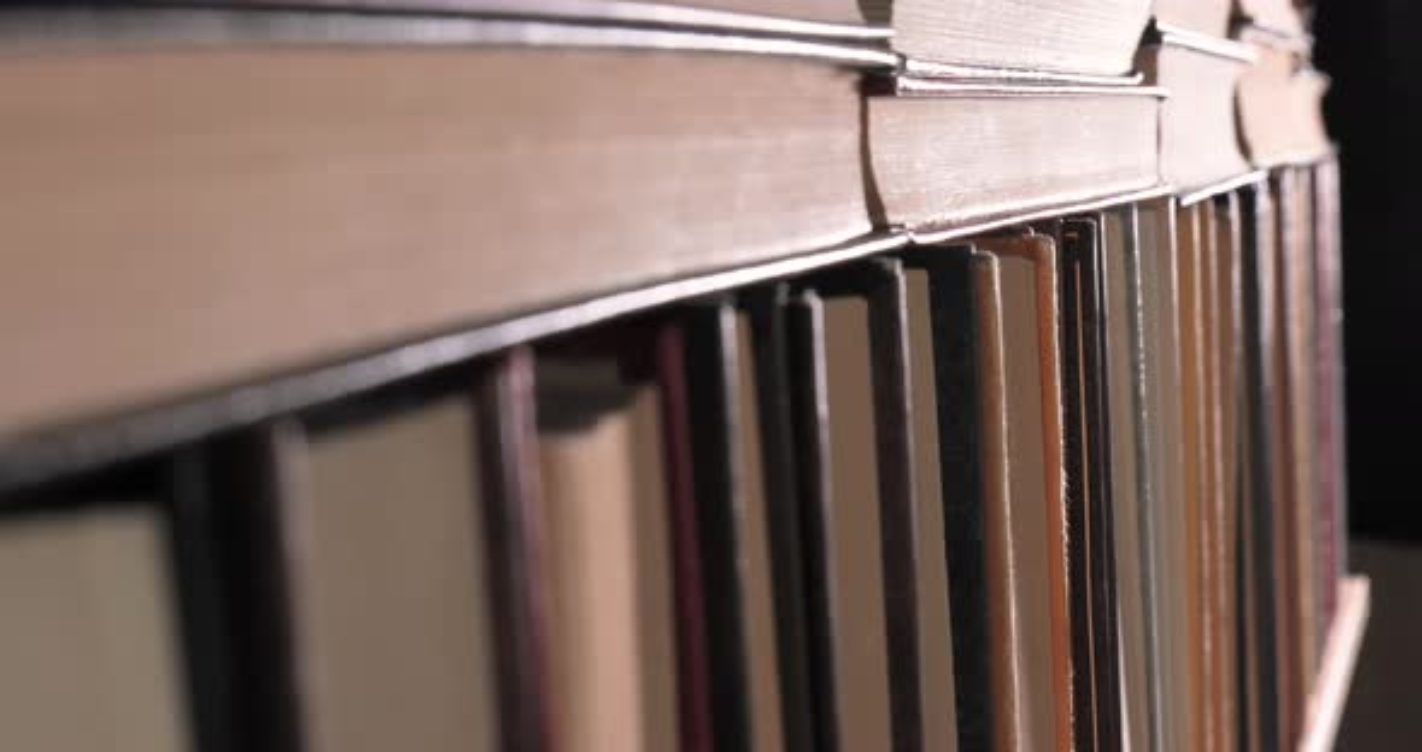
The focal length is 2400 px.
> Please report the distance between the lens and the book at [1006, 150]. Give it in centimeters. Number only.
75.1
